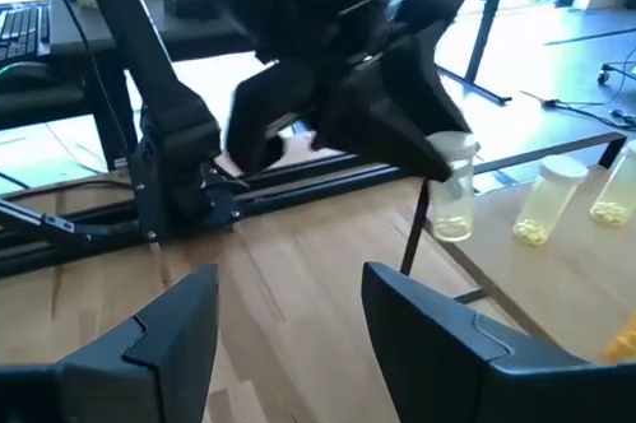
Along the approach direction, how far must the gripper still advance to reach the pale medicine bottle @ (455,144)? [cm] Approx. 12.9 cm.
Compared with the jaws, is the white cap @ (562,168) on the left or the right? I'd say right.
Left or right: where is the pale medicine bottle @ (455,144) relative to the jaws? Looks like right.
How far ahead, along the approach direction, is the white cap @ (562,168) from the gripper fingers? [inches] 6.5 in or so.
